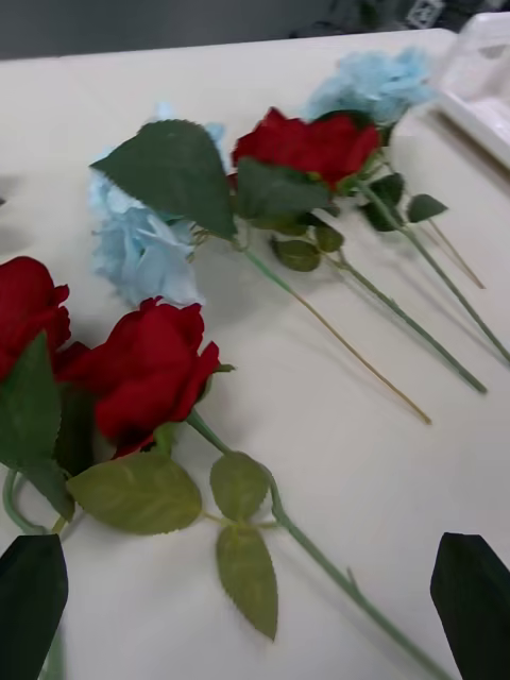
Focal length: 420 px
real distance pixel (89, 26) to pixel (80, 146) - 193.0 centimeters
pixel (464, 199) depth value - 53.5 centimeters
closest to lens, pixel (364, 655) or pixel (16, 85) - Pixel (364, 655)
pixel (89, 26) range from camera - 177.5 centimeters
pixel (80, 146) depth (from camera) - 35.8 centimeters
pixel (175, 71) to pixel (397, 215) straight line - 29.6 centimeters
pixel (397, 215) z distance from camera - 44.9 centimeters
